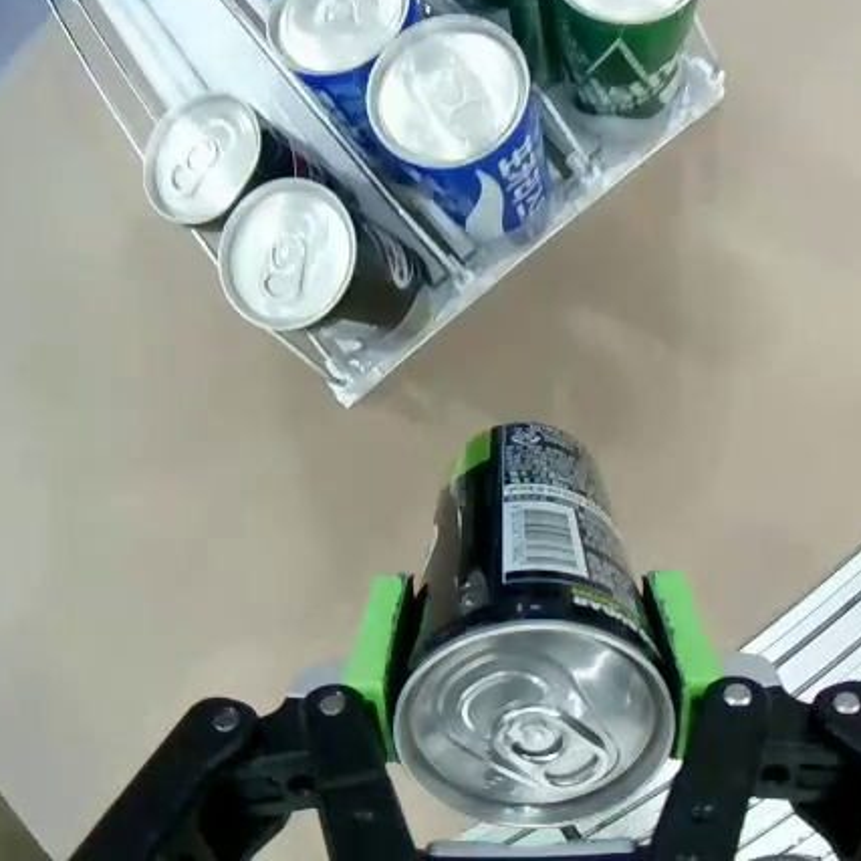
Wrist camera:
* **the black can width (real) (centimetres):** 4.7
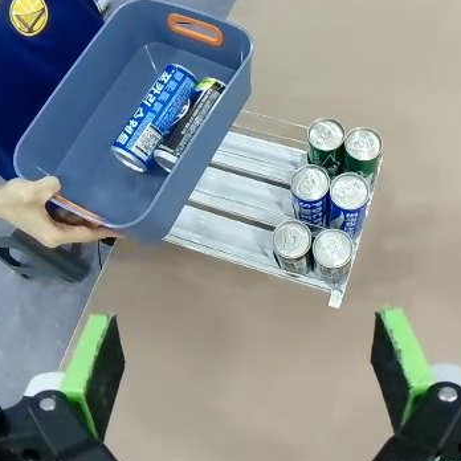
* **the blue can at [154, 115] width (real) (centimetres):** 4.6
